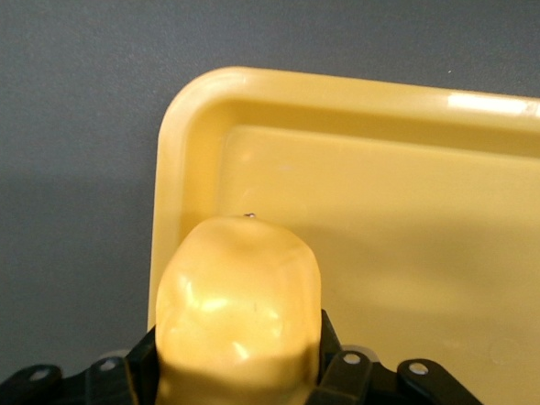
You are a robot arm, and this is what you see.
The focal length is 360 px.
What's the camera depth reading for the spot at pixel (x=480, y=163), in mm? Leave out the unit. 185
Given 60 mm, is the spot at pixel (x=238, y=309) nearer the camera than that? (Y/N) N.
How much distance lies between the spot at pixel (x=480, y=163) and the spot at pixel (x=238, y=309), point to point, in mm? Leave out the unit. 149
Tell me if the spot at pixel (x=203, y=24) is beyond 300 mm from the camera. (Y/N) N.
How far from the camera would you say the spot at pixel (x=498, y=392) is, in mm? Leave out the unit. 201
